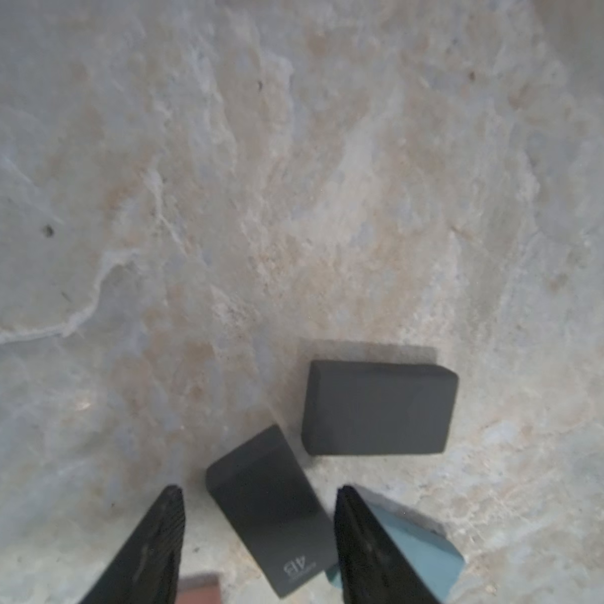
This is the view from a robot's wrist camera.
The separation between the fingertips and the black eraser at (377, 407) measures 4.0 cm.
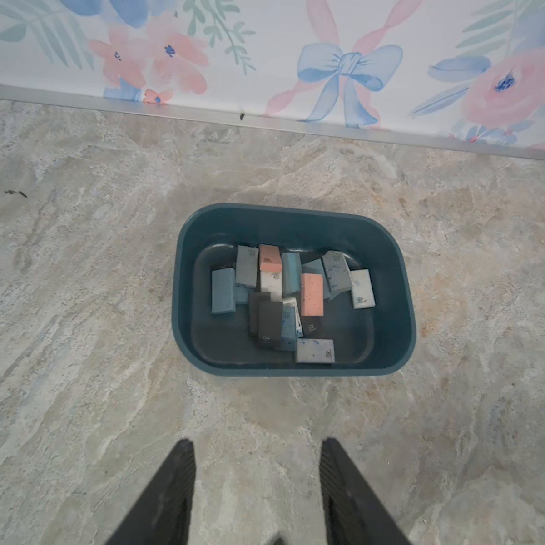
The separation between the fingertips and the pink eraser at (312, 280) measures 25.7 cm.
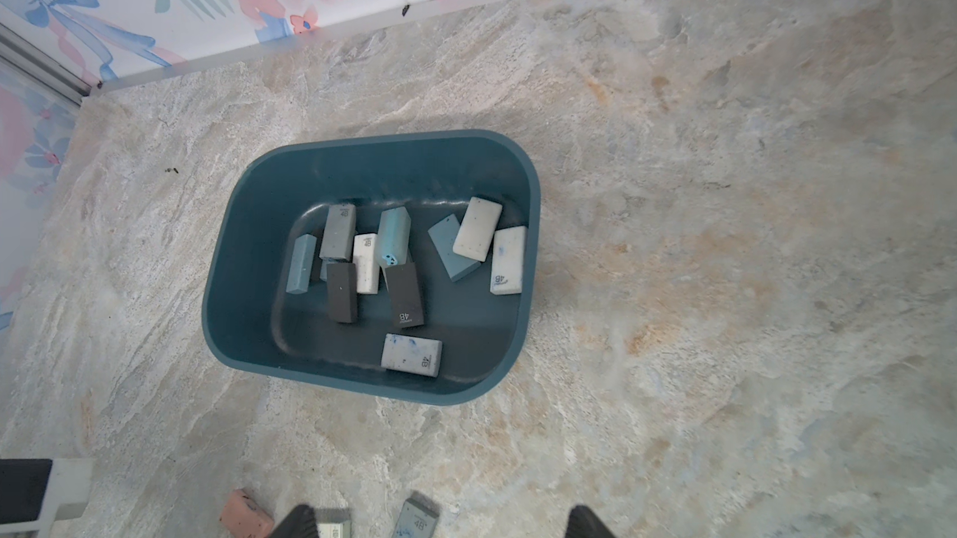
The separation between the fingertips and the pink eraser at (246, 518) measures 27.6 cm.
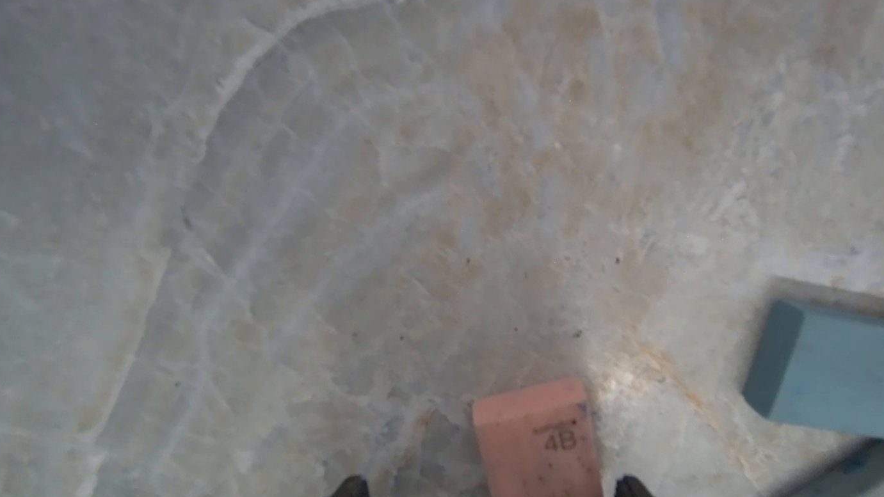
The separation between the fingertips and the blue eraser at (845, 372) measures 8.0 cm.
